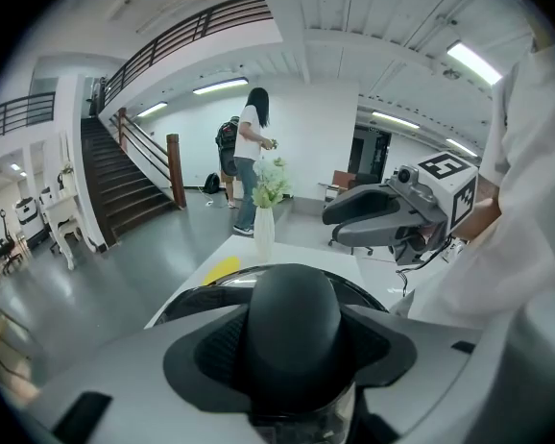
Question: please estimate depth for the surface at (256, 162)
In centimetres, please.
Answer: 37

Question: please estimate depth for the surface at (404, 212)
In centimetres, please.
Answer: 13

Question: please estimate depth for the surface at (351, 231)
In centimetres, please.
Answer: 13

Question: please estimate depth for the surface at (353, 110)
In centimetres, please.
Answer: 223

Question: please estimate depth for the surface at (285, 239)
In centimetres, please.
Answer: 207

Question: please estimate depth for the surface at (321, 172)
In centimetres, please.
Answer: 284

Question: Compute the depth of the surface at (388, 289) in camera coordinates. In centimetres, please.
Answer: 127

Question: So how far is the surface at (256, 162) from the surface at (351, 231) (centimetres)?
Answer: 31

